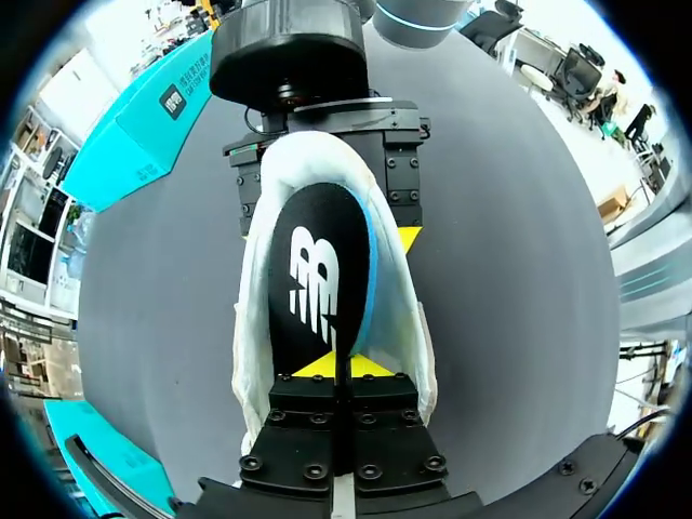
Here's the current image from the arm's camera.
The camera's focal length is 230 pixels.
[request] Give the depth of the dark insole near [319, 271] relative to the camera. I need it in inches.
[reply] Around 4.1 in.
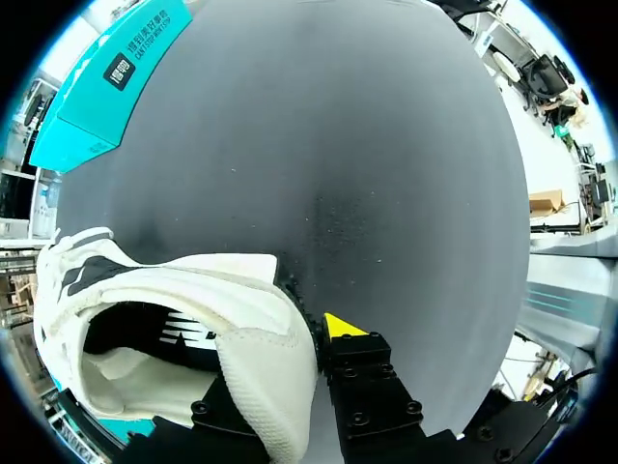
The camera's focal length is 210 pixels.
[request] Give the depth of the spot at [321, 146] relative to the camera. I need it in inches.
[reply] Around 7.2 in.
